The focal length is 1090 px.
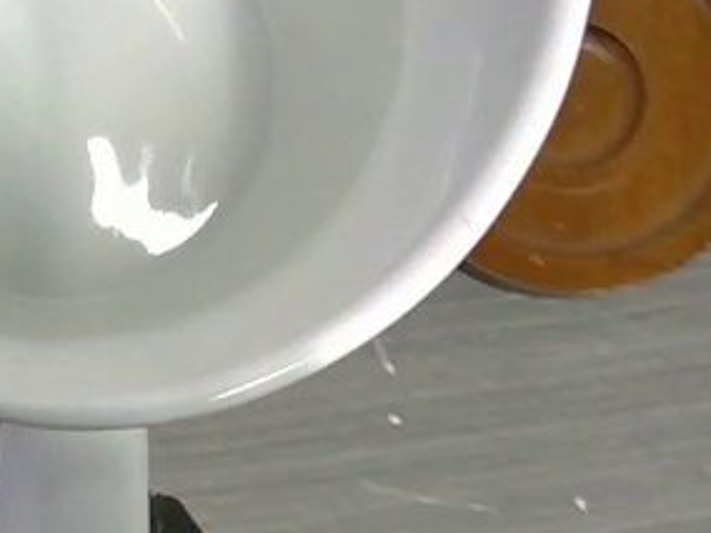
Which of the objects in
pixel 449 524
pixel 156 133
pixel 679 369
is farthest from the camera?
pixel 679 369

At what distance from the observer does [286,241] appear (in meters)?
0.120

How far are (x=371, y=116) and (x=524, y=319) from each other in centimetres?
20.2

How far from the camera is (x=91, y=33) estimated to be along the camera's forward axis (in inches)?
5.24

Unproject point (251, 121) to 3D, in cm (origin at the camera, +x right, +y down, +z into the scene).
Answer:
(-1.3, -1.8, 13.6)

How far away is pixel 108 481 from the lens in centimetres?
10.8

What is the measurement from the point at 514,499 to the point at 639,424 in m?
0.040

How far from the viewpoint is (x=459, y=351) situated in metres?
0.311

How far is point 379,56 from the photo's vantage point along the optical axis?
12.4 centimetres

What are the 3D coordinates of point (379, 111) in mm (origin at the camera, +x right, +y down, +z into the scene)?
(2, -16, 121)

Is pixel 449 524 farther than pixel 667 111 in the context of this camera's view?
No

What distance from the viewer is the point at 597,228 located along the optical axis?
31.6 centimetres

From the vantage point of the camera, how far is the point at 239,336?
103 millimetres

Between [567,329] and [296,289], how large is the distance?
0.720 feet

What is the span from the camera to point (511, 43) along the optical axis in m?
0.105

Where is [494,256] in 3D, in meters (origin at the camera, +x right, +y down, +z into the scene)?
(0.035, -0.002, 0.309)

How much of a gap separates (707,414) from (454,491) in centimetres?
7.3

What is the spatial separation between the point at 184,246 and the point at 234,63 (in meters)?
0.024

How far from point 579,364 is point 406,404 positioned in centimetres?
4.9

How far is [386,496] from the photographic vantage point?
0.301 meters

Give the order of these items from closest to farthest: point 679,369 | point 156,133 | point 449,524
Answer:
point 156,133, point 449,524, point 679,369
